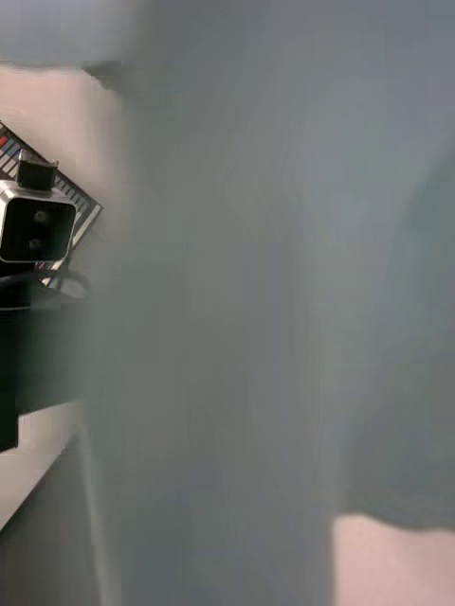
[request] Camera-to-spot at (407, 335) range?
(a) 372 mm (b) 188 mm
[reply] a
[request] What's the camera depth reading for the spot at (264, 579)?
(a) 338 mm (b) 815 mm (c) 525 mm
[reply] a
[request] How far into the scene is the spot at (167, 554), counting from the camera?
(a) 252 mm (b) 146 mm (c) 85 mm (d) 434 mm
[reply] d
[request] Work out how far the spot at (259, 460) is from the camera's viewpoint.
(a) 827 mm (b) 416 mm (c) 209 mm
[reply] b
